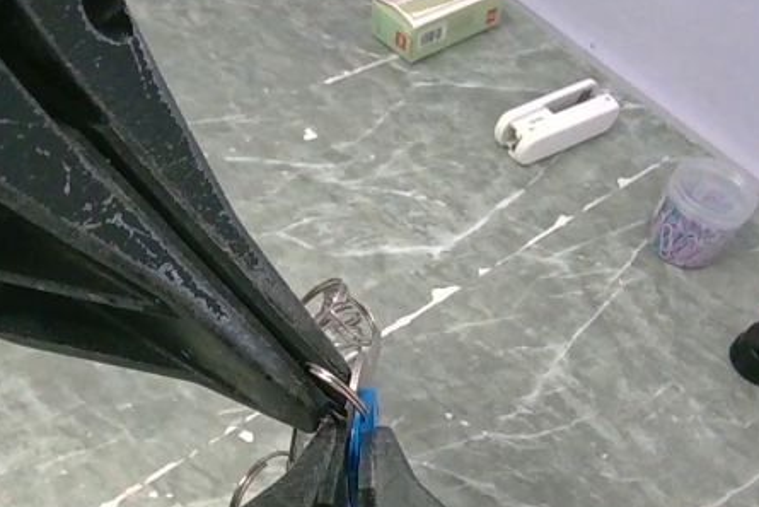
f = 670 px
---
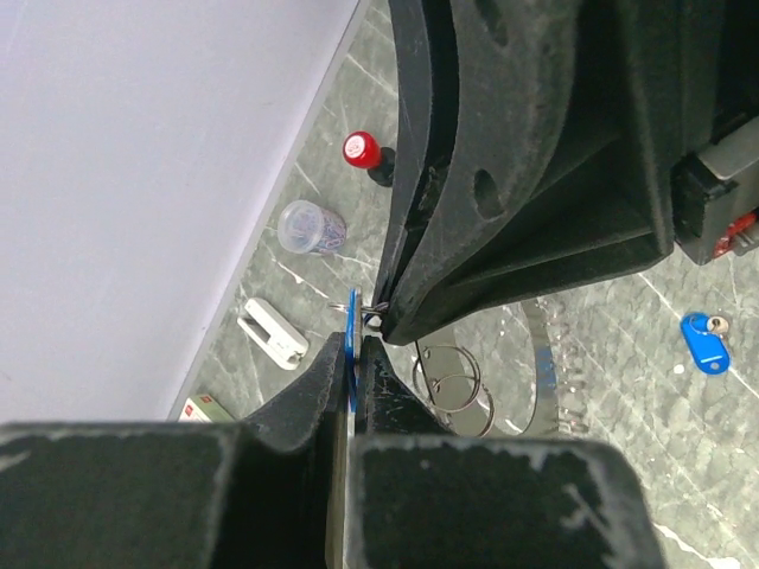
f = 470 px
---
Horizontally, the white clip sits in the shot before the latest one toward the right.
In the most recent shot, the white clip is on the left.
